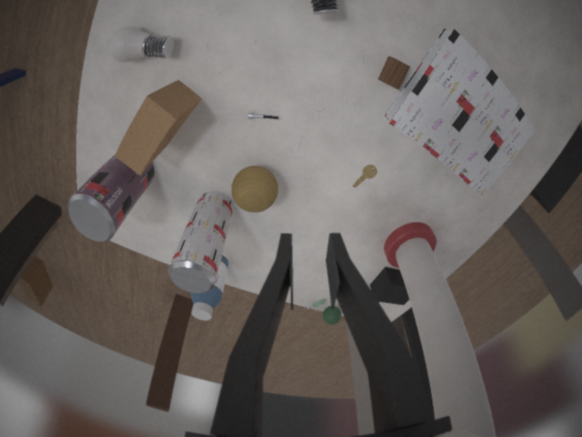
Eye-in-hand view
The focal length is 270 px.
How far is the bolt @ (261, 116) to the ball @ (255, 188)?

8.2 centimetres.

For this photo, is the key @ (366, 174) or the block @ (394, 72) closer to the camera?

The block.

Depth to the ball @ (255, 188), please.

28.7 centimetres.

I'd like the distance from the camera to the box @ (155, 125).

21.0 centimetres.

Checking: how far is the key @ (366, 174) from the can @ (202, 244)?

21.8 centimetres.

